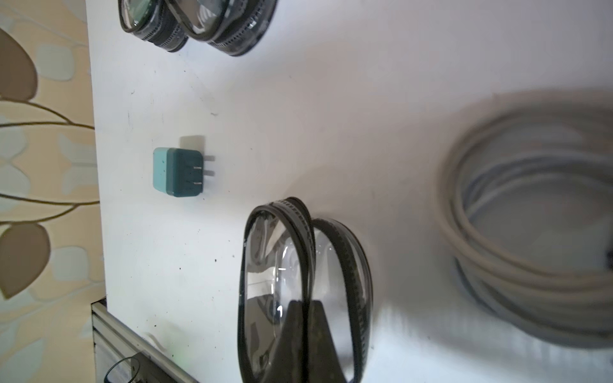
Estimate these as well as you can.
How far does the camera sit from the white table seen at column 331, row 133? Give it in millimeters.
The white table seen at column 331, row 133 has a depth from the camera of 129 mm.

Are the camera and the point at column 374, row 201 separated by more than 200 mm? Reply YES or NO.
NO

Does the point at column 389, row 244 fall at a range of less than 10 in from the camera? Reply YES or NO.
YES

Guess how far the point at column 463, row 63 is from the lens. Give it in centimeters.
The range from the camera to the point at column 463, row 63 is 9.4 cm.

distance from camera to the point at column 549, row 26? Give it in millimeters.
The distance between the lens and the point at column 549, row 26 is 80 mm.

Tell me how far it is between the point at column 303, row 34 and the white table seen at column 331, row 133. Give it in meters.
Measured in 3D, the distance from the point at column 303, row 34 to the white table seen at column 331, row 133 is 0.064 m.

